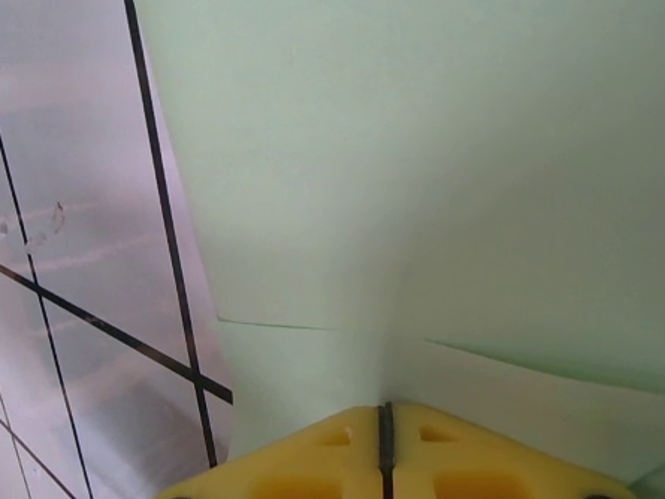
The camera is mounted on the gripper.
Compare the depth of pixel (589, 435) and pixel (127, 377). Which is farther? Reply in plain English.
My answer is pixel (127, 377).
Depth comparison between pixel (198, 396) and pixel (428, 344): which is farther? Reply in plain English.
Pixel (198, 396), by depth.
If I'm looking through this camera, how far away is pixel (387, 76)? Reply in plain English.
Roughly 7.5 cm.
